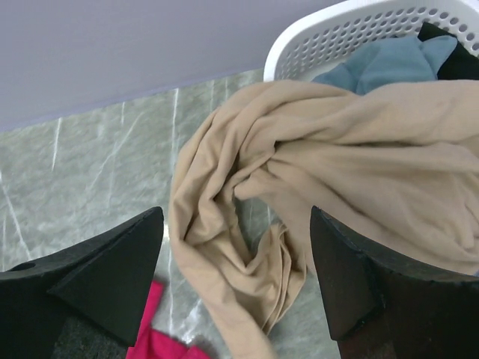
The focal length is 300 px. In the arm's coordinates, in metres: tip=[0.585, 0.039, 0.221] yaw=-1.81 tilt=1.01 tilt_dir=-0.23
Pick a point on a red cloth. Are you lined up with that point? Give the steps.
Red cloth: at (153, 344)
Spot straight below the gripper: (244, 216)
Gap right in the picture ~ -0.102 m
Gap up in the picture ~ -0.144 m
Picture right, in the arm's axes = (cos(yaw), sin(yaw)) = (cos(-1.81), sin(-1.81)) = (-0.237, -0.972)
Picture up, in the arm's axes = (-sin(yaw), cos(yaw)) = (0.972, -0.237)
Move = gap right * picture right + gap up * picture up = -0.102 * (-0.237, -0.972) + (-0.144) * (0.972, -0.237) = (-0.116, 0.133) m
Target = tip + move = (0.585, 0.039) + (-0.116, 0.133) = (0.469, 0.172) m
Length of the move = sqrt((-0.116)**2 + 0.133**2) = 0.176 m
Lined up (within 0.02 m)? 0.176 >= 0.02, so no
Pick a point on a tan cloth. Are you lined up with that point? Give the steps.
Tan cloth: at (280, 143)
Spot straight below the gripper: (244, 216)
Gap right in the picture ~ 0.031 m
Gap up in the picture ~ 0.056 m
Picture right, in the arm's axes = (cos(yaw), sin(yaw)) = (cos(-1.81), sin(-1.81)) = (-0.237, -0.972)
Picture up, in the arm's axes = (-sin(yaw), cos(yaw)) = (0.972, -0.237)
Move = gap right * picture right + gap up * picture up = 0.031 * (-0.237, -0.972) + 0.056 * (0.972, -0.237) = (0.047, -0.043) m
Target = tip + move = (0.585, 0.039) + (0.047, -0.043) = (0.632, -0.004) m
Length of the move = sqrt(0.047**2 + (-0.043)**2) = 0.064 m
Lined up (within 0.02 m)? 0.064 >= 0.02, so no
